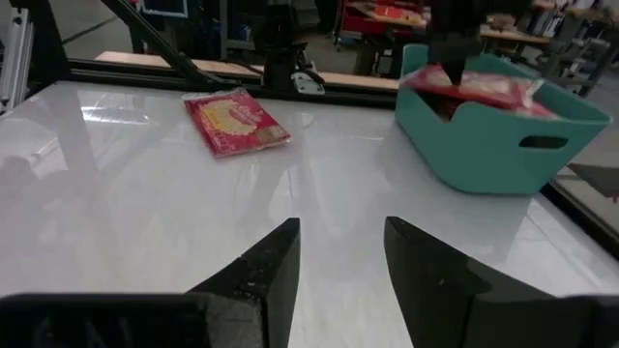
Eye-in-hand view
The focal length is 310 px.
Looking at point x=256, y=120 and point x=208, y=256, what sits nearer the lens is point x=208, y=256.
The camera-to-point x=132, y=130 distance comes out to 41 centimeters.
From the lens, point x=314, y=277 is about 27 centimeters away.
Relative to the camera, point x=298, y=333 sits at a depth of 22 centimeters.
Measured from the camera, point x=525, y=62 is 341 centimeters away.
